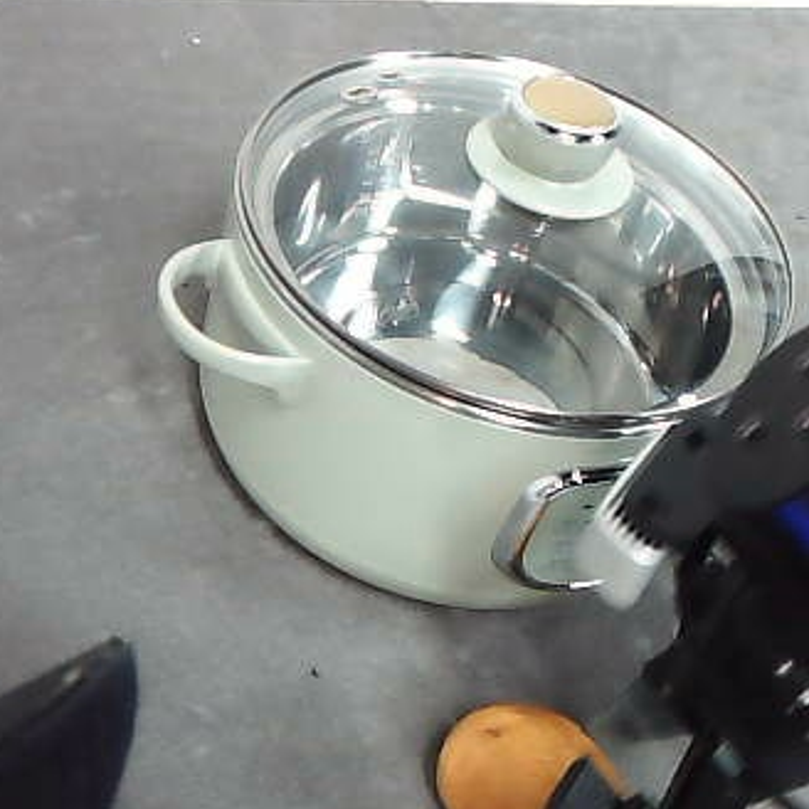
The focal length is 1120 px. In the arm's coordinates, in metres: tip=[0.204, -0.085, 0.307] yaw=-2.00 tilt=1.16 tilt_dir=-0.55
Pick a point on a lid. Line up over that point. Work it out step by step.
Lid: pixel (521, 218)
Where the gripper would land: below the image
Gap right in the image ≈ 0.038 m
Gap up in the image ≈ 0.301 m
Image right, in the arm's axes = (cos(yaw), sin(yaw)) = (cos(-2.00), sin(-2.00)) = (-0.416, -0.909)
Image up, in the arm's axes = (-sin(yaw), cos(yaw)) = (0.909, -0.416)
Move = gap right * image right + gap up * image up = 0.038 * (-0.416, -0.909) + 0.301 * (0.909, -0.416) = (0.258, -0.160) m
Goal = tip + move = (0.204, -0.085) + (0.258, -0.160) = (0.462, -0.245) m
Length of the move = sqrt(0.258^2 + (-0.160)^2) = 0.304 m
Lined up to begin with (within 0.02 m)? 0.304 >= 0.02, so no
